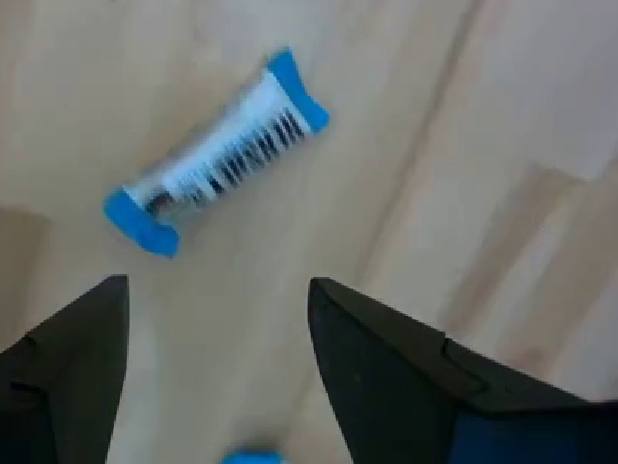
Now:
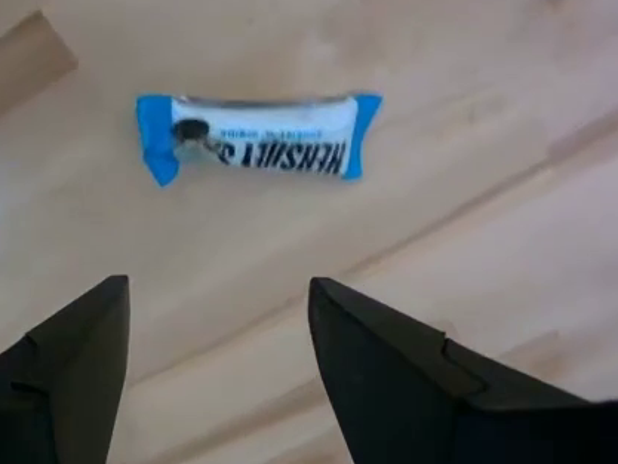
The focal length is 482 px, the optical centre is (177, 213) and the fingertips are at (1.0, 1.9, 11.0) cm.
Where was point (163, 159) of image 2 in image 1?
[157, 236]
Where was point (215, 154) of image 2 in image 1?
[191, 205]
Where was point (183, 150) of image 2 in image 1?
[165, 220]
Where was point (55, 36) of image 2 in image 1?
[16, 213]
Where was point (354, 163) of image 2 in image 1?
[314, 113]
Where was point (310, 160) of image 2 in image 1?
[270, 146]
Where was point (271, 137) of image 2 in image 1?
[220, 156]
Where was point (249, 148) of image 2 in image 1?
[212, 180]
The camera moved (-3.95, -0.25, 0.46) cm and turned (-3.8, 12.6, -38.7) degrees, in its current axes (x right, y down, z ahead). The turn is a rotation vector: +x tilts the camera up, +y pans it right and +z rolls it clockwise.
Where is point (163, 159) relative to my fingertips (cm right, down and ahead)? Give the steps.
Match in image 1: (157, 236)
Lens distortion: small
Without the rotation = (157, 236) rotated by (3.8, -12.6, 38.7) degrees = (56, 153)
Shift in x = 56 - 163 = -107 px
Pixels from centre = 56 - 177 = -121 px
Depth = (focal length × move right - pixels from centre × move ahead) / shift = (482 × (-3.95) - (-121) × 0.46) / (-107) = (-1903.9 - (-55.66)) / (-107) = -1848.24 / (-107) = 17.3 cm
Right of the camera = (x - centre x) × depth / focal length = (163 - 177) × 17.3 / 482 = -0.5 cm
Down from the camera = (y - centre y) × depth / focal length = (159 - 213) × 17.3 / 482 = -1.9 cm
Offset = (right, down, depth) - fingertips = (-0.5, -1.9, 17.3) - (1.0, 1.9, 11.0) = (-1.5, -3.8, 6.3) cm
Would the fingertips close on that exact spot? no
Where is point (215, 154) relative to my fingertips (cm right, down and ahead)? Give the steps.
Match in image 1: (191, 205)
Lens distortion: small
Without the rotation = (191, 205) rotated by (3.8, -12.6, 38.7) degrees = (104, 151)
Shift in x = 104 - 215 = -111 px
Pixels from centre = 104 - 177 = -73 px
Depth = (focal length × move right - pixels from centre × move ahead) / shift = (482 × (-3.95) - (-73) × 0.46) / (-111) = (-1903.9 - (-33.58)) / (-111) = -1870.32 / (-111) = 16.8 cm
Right of the camera = (x - centre x) × depth / focal length = (215 - 177) × 16.8 / 482 = 1.3 cm
Down from the camera = (y - centre y) × depth / focal length = (154 - 213) × 16.8 / 482 = -2.1 cm
Offset = (right, down, depth) - fingertips = (1.3, -2.1, 16.8) - (1.0, 1.9, 11.0) = (0.3, -4.0, 5.8) cm
Would the fingertips close on that exact spot? no
